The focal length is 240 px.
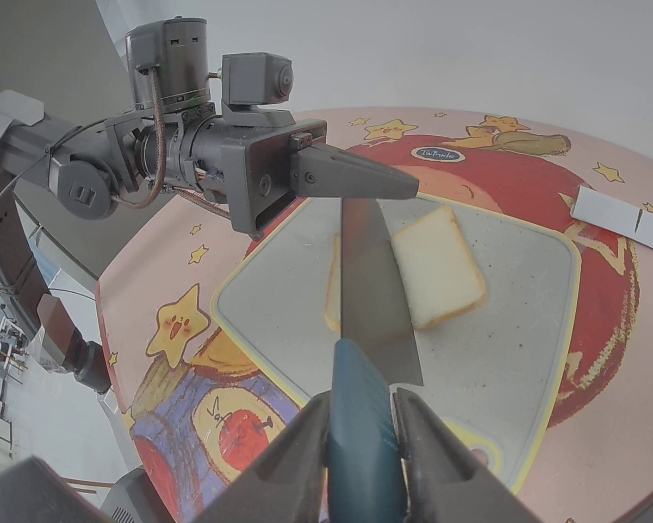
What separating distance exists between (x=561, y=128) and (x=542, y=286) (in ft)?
1.040

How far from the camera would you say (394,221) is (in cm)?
20.2

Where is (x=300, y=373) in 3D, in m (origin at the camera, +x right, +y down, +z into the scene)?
(-0.018, 0.070, 0.144)

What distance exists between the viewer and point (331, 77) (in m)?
0.435

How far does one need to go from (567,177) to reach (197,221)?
468 mm

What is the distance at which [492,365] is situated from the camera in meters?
0.105

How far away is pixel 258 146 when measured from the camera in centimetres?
10.3

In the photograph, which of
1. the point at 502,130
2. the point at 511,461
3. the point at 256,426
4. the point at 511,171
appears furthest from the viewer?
the point at 502,130

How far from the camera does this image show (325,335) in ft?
0.508

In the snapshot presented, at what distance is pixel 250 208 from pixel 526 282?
0.173 meters

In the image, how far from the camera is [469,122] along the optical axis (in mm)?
291

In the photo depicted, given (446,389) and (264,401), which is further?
(264,401)

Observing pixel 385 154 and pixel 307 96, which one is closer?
pixel 385 154

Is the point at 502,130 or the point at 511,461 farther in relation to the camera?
the point at 502,130

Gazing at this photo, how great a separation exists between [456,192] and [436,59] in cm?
27.6

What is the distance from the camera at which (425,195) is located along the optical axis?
207 mm

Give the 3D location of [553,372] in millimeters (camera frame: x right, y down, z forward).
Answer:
(121, 61, 87)

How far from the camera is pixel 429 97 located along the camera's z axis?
34.5 centimetres

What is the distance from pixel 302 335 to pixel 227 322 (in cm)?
7.2

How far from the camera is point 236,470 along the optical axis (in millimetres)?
118

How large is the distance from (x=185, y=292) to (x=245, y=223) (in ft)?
0.559

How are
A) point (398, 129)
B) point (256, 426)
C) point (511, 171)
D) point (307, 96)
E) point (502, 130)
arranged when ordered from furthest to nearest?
point (307, 96)
point (398, 129)
point (502, 130)
point (511, 171)
point (256, 426)

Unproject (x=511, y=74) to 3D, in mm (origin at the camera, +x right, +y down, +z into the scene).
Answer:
(253, -280, 230)
